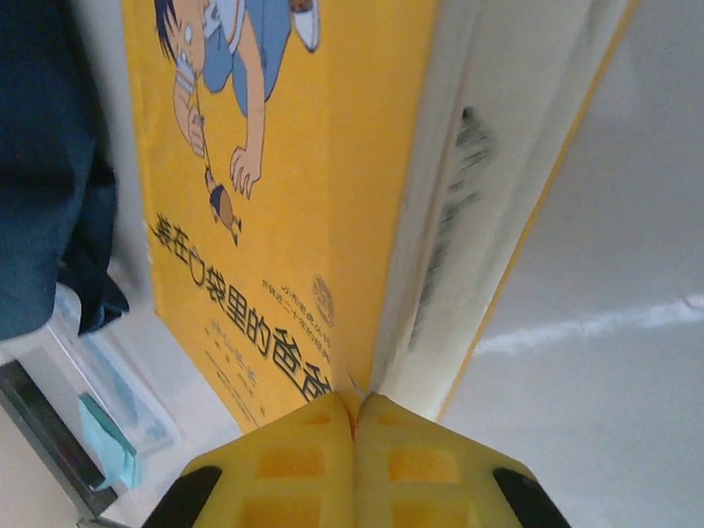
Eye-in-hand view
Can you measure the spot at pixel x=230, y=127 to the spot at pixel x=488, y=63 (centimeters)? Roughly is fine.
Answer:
7 cm
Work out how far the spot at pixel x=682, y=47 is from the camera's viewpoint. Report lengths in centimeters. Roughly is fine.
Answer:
7 cm
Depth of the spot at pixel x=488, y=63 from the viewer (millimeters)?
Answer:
83 mm
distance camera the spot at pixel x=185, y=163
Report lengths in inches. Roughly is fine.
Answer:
6 in
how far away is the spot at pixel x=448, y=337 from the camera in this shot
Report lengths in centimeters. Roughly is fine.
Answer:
12 cm
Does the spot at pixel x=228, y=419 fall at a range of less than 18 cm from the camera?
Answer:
no
